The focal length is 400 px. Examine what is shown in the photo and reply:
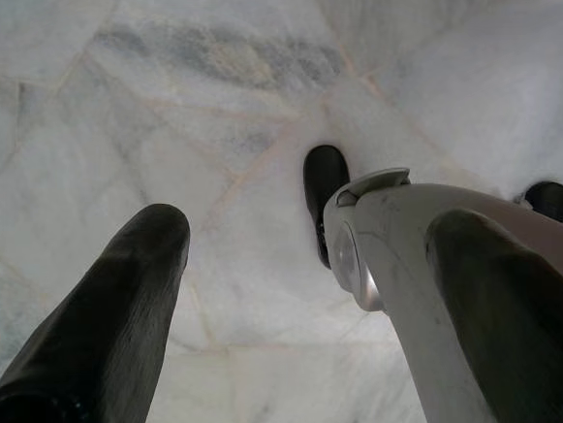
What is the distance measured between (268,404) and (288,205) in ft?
1.171

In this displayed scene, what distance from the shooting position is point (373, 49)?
579 millimetres

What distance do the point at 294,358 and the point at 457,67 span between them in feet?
1.735

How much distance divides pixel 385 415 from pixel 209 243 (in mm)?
429

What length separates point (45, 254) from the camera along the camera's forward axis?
669mm

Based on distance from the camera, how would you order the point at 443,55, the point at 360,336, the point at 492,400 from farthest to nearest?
the point at 360,336
the point at 443,55
the point at 492,400

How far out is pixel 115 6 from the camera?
0.591 metres

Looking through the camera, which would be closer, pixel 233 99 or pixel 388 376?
pixel 233 99

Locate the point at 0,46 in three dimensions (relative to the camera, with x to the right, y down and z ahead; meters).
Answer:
(-0.442, -0.260, 0.614)

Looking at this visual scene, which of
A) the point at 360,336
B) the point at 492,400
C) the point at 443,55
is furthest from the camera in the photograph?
the point at 360,336

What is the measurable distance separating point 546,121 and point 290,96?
38.5 centimetres

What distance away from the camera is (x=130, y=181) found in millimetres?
635

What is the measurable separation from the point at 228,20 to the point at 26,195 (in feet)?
1.436

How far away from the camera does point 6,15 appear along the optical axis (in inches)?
23.84

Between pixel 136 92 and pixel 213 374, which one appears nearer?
pixel 136 92

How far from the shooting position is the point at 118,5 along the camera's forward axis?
1.938ft

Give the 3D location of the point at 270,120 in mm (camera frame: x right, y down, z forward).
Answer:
(-17, -139, 604)

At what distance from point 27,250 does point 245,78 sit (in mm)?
474

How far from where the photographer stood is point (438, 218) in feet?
0.342

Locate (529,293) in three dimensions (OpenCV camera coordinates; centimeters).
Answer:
(4.3, 1.4, 6.8)

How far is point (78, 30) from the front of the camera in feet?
1.971

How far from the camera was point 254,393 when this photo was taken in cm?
68.7
